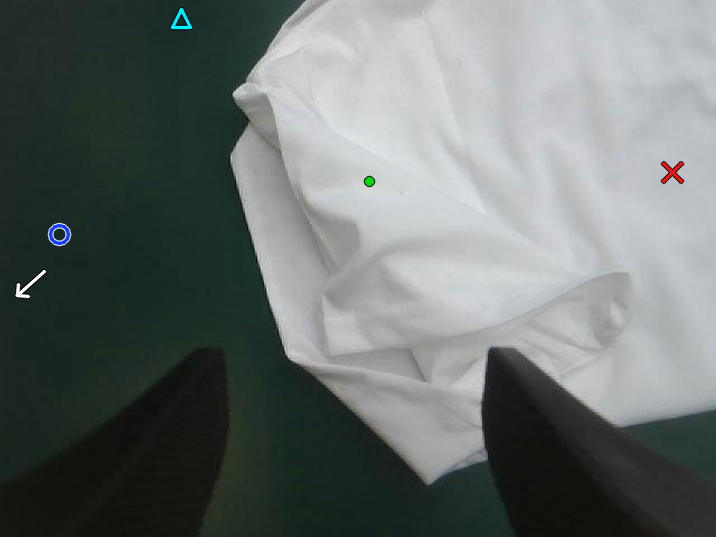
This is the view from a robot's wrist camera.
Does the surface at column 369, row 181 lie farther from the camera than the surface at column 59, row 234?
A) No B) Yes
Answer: A
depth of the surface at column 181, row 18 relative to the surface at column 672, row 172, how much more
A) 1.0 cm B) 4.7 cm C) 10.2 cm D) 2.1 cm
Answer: B
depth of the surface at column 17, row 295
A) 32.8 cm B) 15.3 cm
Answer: A
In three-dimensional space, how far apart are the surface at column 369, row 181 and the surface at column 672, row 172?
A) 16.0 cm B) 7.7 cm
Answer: A
